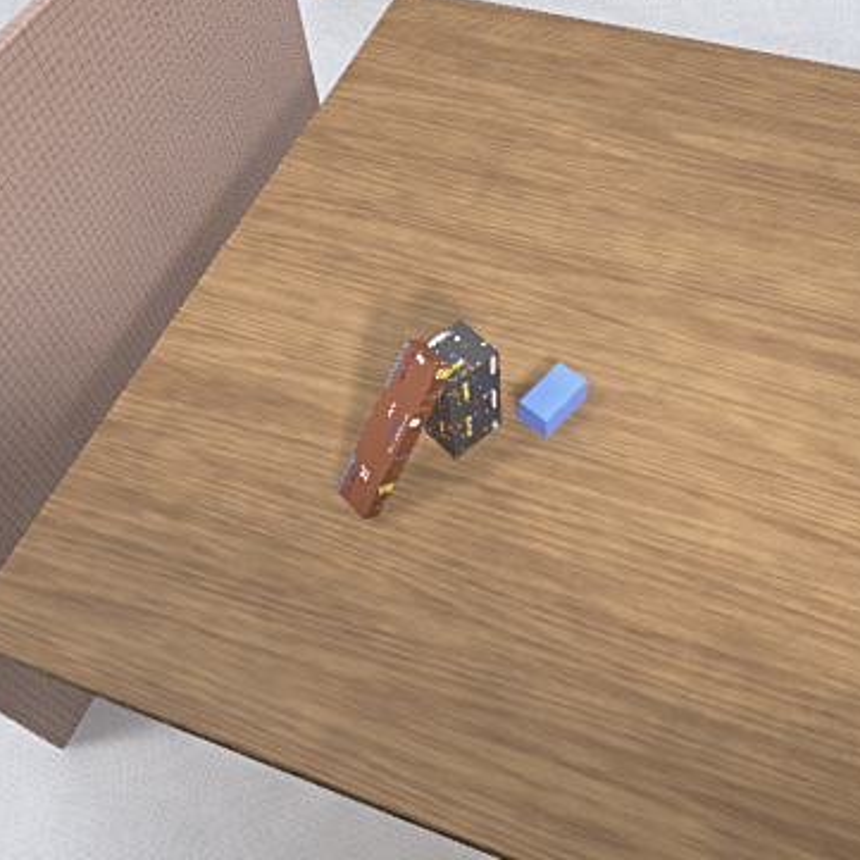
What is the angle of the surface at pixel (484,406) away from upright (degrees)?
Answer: 0
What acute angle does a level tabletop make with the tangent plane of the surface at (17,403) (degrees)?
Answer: 90
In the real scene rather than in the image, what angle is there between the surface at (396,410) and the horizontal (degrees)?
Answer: 52
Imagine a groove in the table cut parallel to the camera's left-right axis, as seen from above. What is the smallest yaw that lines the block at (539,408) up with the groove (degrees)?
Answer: 46
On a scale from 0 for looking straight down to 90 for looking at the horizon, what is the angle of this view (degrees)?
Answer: 32
